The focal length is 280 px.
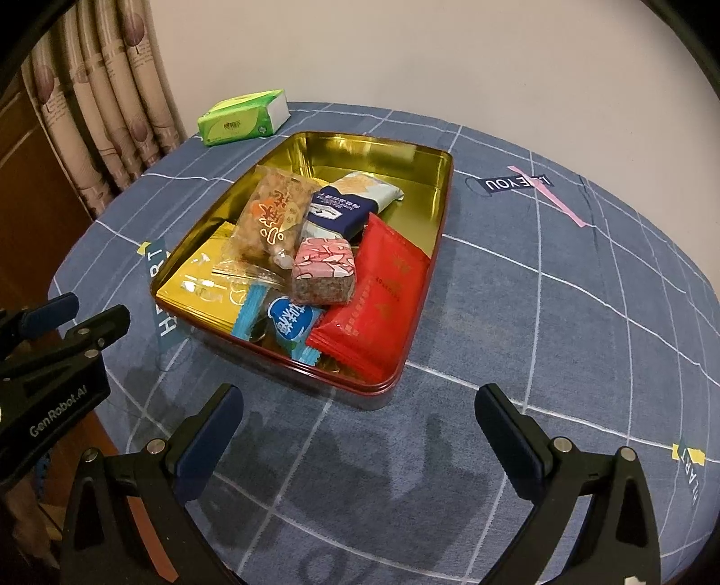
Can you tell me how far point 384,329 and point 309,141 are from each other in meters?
0.236

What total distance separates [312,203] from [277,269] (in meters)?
0.075

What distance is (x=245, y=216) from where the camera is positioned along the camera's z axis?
0.531ft

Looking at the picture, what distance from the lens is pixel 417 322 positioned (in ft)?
0.456

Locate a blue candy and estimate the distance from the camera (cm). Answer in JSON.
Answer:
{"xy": [293, 322], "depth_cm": 14.2}

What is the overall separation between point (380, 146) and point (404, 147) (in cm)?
2.6

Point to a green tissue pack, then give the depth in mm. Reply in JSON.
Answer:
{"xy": [243, 118], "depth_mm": 332}

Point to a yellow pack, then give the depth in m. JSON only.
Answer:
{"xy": [198, 279], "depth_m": 0.157}

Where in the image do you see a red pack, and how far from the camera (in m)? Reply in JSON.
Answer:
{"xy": [383, 293], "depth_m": 0.165}

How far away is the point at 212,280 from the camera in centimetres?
15.8

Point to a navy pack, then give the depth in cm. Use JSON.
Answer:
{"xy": [342, 209], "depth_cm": 20.6}

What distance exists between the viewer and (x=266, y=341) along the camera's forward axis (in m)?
0.150

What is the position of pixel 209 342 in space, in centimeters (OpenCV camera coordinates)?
(-11.2, 2.7, 18.7)

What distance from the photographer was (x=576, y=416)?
146 millimetres

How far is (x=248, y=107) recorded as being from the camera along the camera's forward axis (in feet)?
1.042

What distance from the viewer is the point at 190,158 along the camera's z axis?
358 mm

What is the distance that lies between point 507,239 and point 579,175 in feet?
0.980

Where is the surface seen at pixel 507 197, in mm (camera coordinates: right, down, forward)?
(173, -127, 272)

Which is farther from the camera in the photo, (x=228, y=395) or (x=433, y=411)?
(x=433, y=411)

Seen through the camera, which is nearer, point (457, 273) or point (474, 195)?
point (457, 273)

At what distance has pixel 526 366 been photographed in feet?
0.563

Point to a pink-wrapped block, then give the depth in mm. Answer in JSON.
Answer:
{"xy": [322, 270], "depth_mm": 138}

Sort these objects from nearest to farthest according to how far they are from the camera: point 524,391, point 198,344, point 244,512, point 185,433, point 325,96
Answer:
1. point 185,433
2. point 244,512
3. point 524,391
4. point 198,344
5. point 325,96
